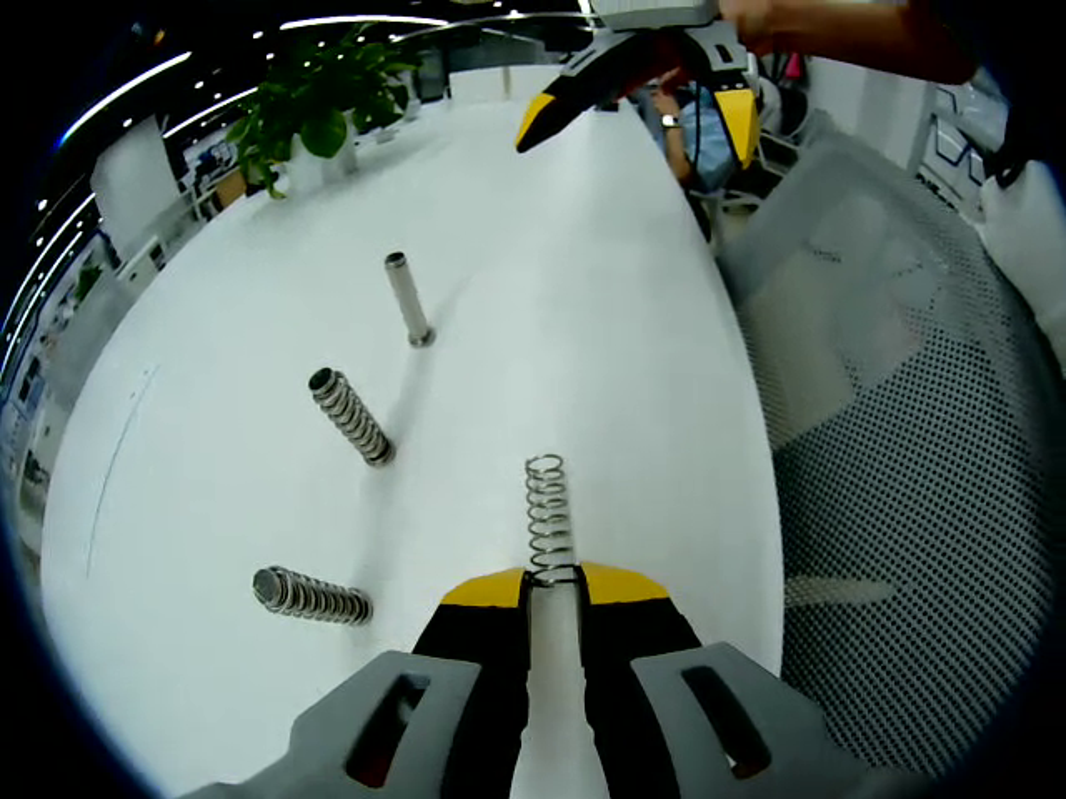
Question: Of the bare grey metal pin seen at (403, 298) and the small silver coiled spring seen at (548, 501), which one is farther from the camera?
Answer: The bare grey metal pin.

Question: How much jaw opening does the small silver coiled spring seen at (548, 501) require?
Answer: 0.017 m.

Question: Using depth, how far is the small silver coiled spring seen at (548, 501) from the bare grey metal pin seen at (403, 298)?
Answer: 0.129 m.

